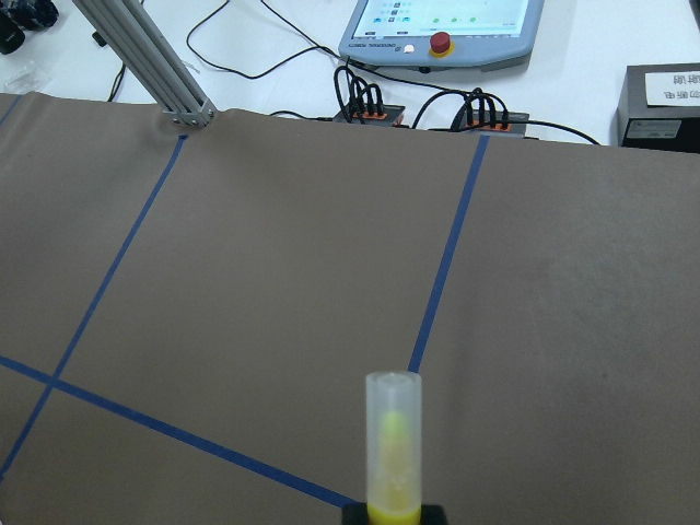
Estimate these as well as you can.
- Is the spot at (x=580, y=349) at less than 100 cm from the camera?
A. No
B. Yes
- B. Yes
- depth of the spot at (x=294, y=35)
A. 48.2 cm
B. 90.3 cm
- B. 90.3 cm
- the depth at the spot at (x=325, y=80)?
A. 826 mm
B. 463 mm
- A. 826 mm
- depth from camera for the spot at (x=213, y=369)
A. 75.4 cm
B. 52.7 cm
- B. 52.7 cm
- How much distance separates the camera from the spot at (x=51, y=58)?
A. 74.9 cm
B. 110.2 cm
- B. 110.2 cm
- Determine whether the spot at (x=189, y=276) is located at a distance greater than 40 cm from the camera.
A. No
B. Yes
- B. Yes
